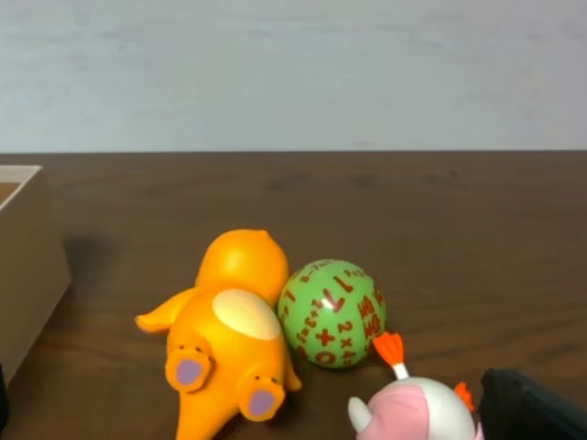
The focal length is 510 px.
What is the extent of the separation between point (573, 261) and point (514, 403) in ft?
1.272

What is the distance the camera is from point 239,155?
610mm

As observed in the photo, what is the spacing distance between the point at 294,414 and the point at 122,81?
439 mm

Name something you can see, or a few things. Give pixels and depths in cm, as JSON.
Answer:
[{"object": "orange plush", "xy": [230, 340], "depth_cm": 24.3}, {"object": "green ball", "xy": [333, 314], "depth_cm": 28.6}, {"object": "pale wall", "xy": [244, 33], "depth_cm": 55.5}]

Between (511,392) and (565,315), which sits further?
(565,315)

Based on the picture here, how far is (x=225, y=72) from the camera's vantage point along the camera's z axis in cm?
57.4

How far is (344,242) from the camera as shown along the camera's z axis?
448mm

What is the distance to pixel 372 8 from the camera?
0.550 meters

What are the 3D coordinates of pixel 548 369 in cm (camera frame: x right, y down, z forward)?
(15.5, 9.1, 32.7)

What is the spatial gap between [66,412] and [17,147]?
0.441m

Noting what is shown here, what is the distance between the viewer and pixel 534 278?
409 mm

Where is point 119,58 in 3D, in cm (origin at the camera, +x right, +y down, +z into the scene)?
(-19.9, -18.5, 55.9)

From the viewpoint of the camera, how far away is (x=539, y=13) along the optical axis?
564mm

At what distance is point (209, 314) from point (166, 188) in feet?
1.009

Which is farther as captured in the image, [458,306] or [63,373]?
[458,306]

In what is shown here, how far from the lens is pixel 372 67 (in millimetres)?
583

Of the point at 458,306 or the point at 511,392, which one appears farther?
the point at 458,306

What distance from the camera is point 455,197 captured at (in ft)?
1.723
